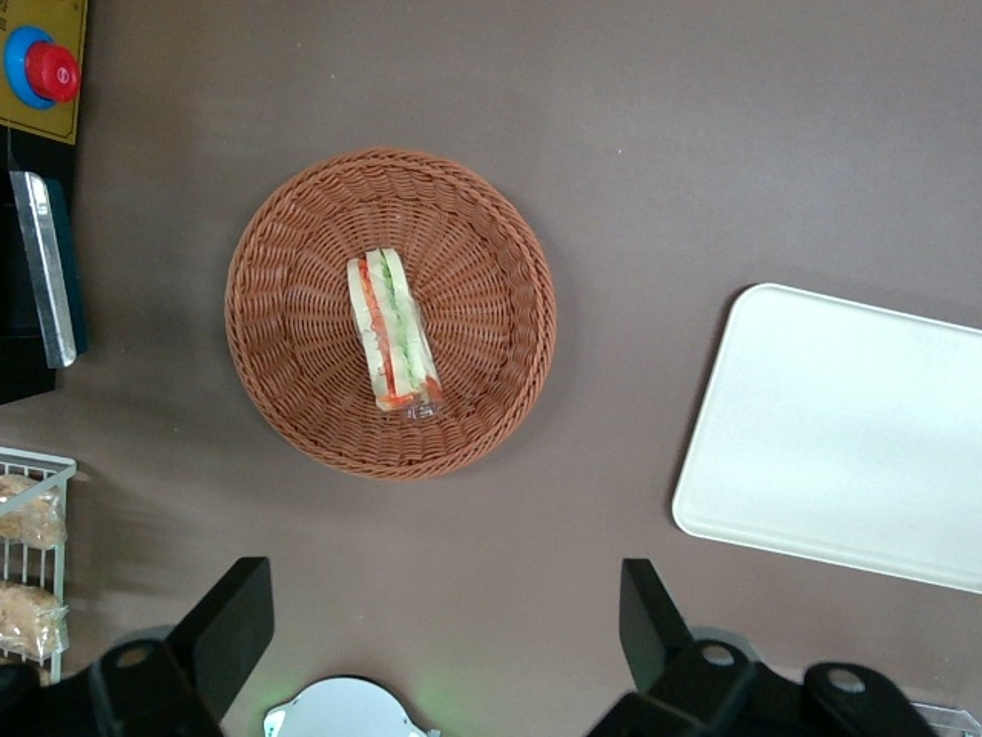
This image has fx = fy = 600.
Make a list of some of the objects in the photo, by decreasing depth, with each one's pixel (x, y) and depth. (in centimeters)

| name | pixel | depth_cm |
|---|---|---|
| white wire basket | [22, 564] | 62.1 |
| white rectangular tray | [827, 429] | 59.3 |
| plastic wrapped bread | [39, 524] | 58.4 |
| brown wicker basket | [481, 278] | 55.3 |
| wrapped sandwich | [402, 373] | 47.7 |
| black metal device | [42, 315] | 46.4 |
| red emergency stop button | [52, 72] | 46.2 |

